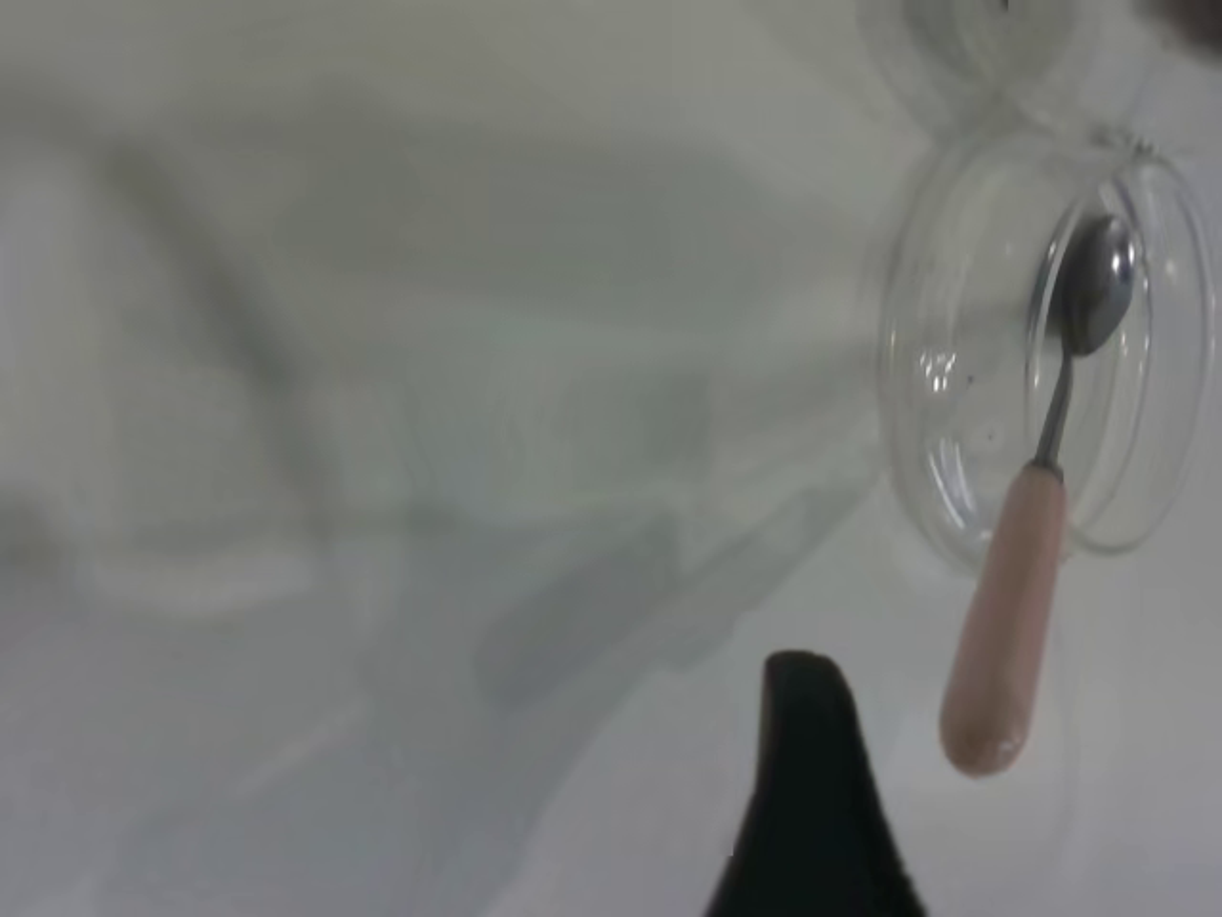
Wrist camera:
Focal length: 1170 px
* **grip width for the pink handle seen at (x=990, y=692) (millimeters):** 10
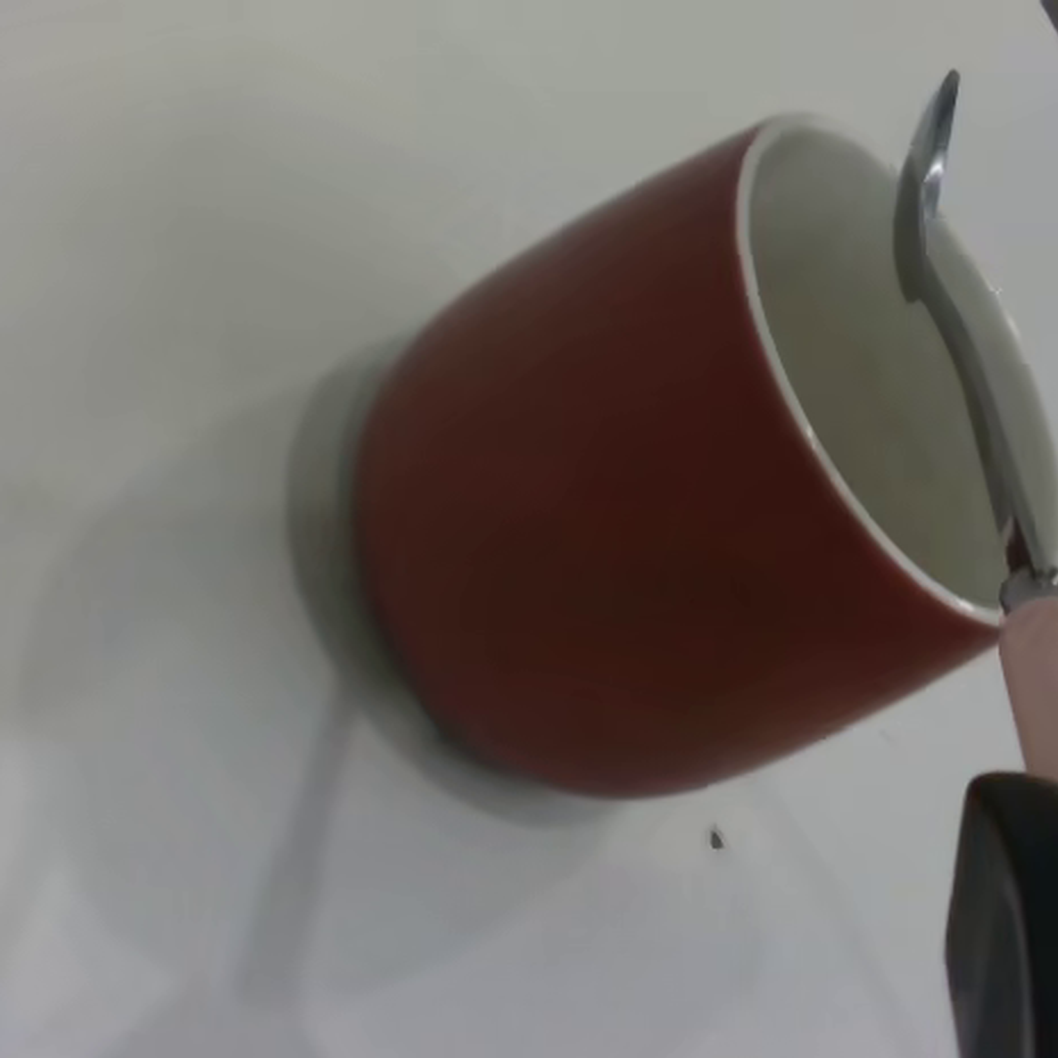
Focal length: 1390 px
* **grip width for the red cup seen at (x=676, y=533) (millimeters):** 104
